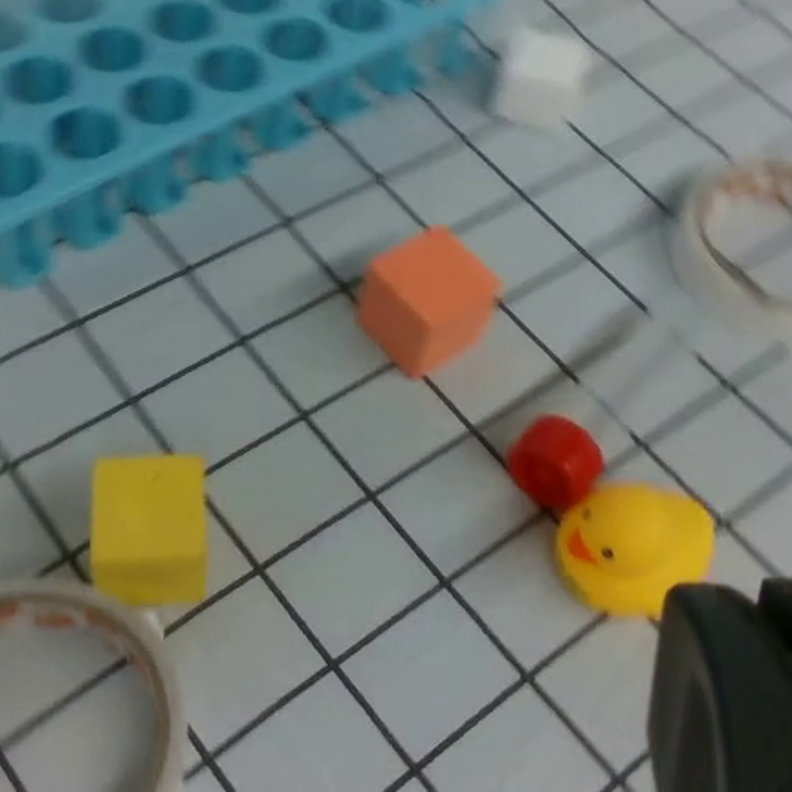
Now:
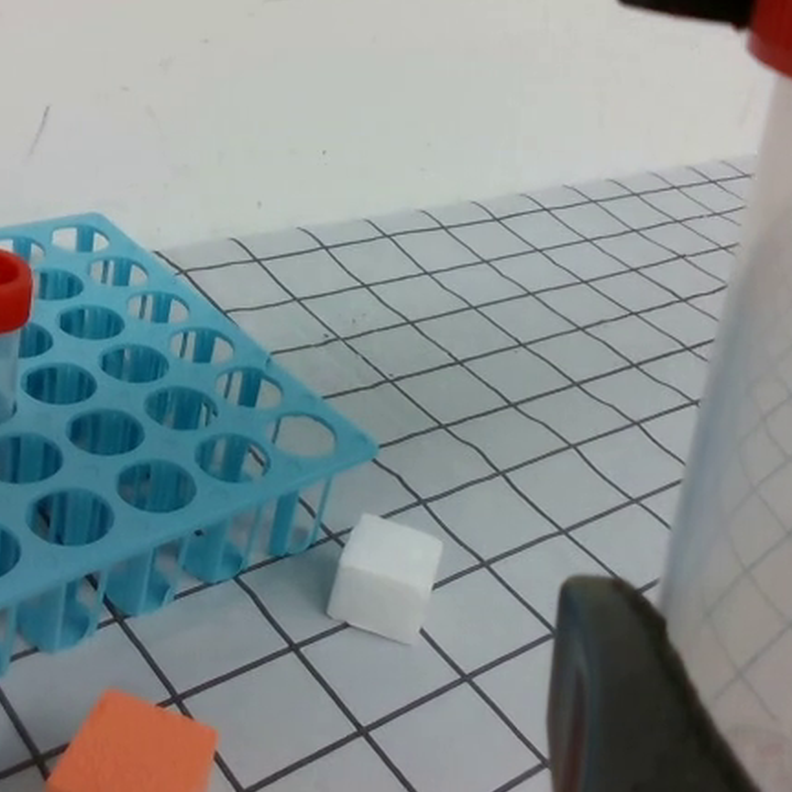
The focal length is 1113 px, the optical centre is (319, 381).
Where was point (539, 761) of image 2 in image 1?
[658, 205]
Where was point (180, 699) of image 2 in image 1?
[381, 178]
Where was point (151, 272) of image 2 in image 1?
out of view
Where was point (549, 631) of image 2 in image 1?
[669, 113]
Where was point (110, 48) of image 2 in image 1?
out of view
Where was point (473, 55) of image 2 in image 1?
out of view
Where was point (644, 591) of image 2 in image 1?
[753, 78]
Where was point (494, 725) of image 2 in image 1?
[625, 187]
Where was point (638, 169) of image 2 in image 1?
out of view
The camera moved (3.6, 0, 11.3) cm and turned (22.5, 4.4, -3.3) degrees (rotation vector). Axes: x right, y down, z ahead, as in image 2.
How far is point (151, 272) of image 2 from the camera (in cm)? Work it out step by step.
Same point in image 1: out of view, so can't triangulate
Estimated depth ≈ 50.3 cm
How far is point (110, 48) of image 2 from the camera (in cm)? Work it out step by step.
Same point in image 1: out of view, so can't triangulate
Estimated depth ≈ 53.3 cm
